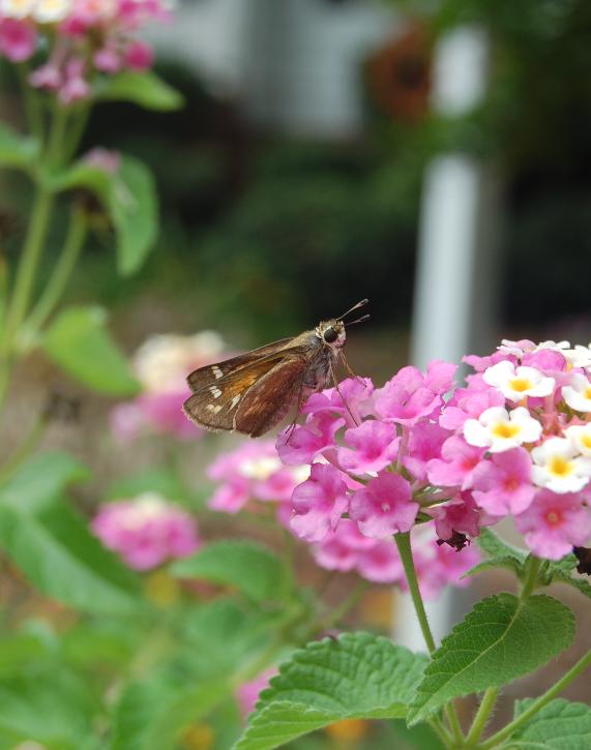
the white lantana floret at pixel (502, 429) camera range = 16 cm
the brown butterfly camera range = 19 cm
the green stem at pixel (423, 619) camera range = 17 cm
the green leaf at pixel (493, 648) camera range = 16 cm
